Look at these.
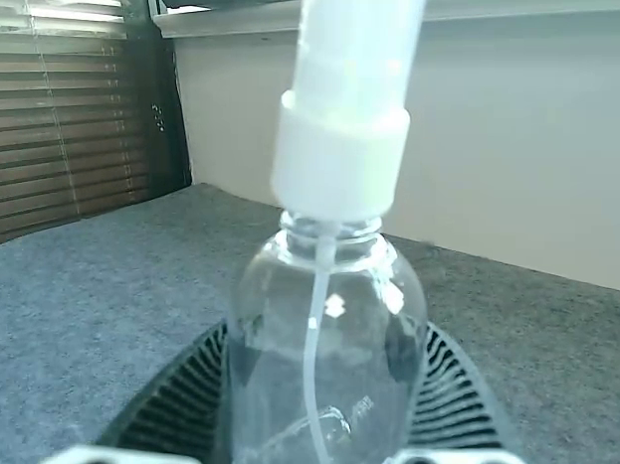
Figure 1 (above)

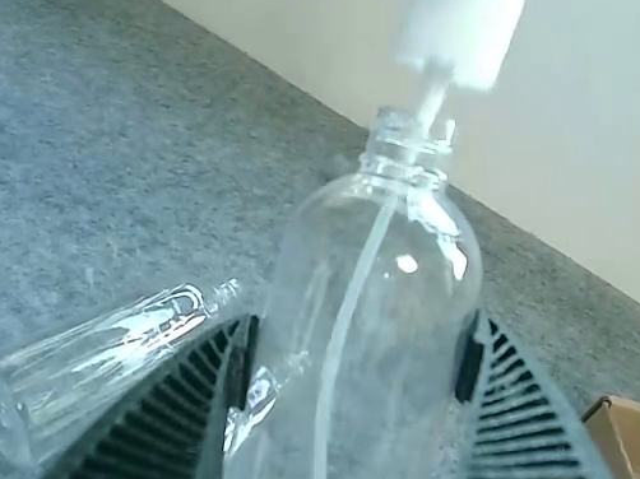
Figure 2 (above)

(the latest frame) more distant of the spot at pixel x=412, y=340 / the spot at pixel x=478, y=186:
The spot at pixel x=478, y=186.
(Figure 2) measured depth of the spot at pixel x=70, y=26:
0.47m.
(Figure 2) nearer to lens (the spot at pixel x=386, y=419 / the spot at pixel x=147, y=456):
The spot at pixel x=147, y=456.
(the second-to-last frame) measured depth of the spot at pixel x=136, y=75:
0.74m.
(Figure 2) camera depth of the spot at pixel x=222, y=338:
0.12m.
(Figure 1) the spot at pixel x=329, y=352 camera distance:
0.09m.
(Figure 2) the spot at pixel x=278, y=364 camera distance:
0.13m.
